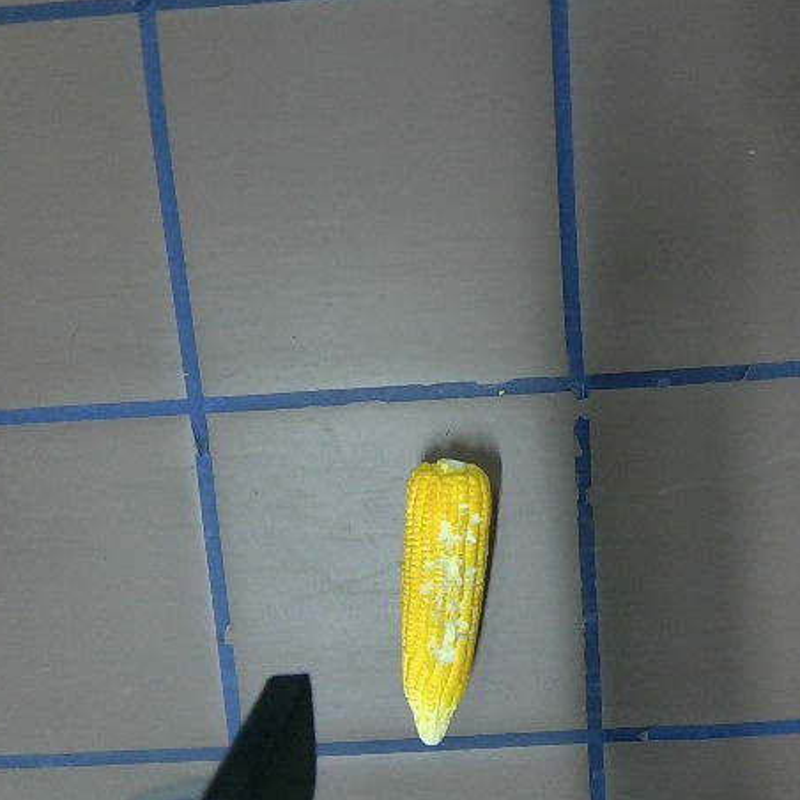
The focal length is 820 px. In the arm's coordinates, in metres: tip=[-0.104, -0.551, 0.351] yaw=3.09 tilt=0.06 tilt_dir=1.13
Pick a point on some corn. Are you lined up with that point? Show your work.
Corn: at (446, 494)
Where the gripper would land: (525, 401)
Gap right in the image ≈ -0.047 m
Gap up in the image ≈ -0.049 m
Image right, in the arm's axes = (cos(yaw), sin(yaw)) = (cos(3.09), sin(3.09)) = (-0.999, 0.052)
Image up, in the arm's axes = (-sin(yaw), cos(yaw)) = (-0.052, -0.999)
Move = gap right × image right + gap up × image up = -0.047 × (-0.999, 0.052) + (-0.049) × (-0.052, -0.999) = (0.050, 0.047) m
Target = tip + move = (-0.104, -0.551) + (0.050, 0.047) = (-0.054, -0.504) m
Length of the move = √(0.050² + 0.047²) = 0.069 m
Lined up (within 0.02 m)? 0.069 ≥ 0.02, so no
